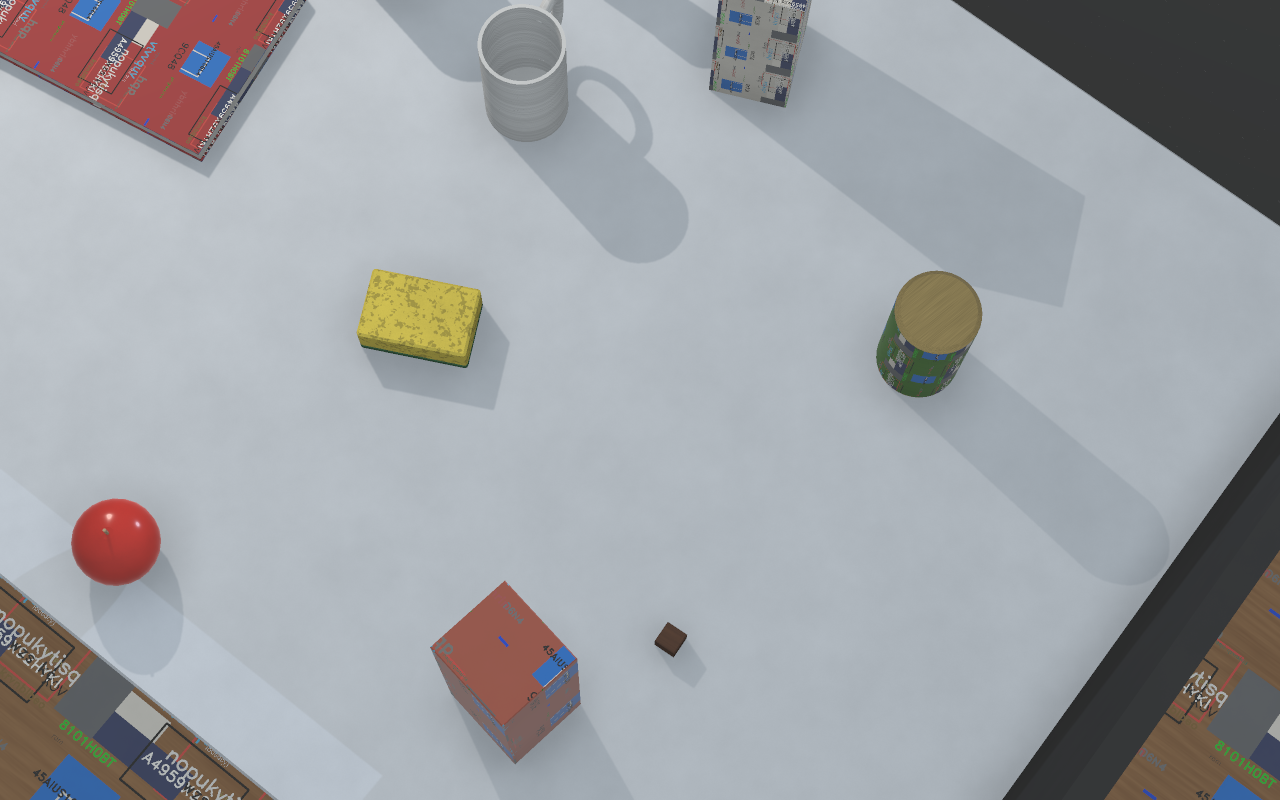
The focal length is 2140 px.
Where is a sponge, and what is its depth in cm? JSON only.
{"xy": [420, 318], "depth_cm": 168.6}
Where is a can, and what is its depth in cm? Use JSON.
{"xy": [928, 333], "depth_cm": 159.5}
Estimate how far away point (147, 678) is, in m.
1.635
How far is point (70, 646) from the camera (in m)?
2.247
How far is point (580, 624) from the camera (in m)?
1.652
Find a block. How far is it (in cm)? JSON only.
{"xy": [670, 639], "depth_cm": 163.2}
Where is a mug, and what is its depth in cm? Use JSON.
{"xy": [525, 57], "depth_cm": 176.3}
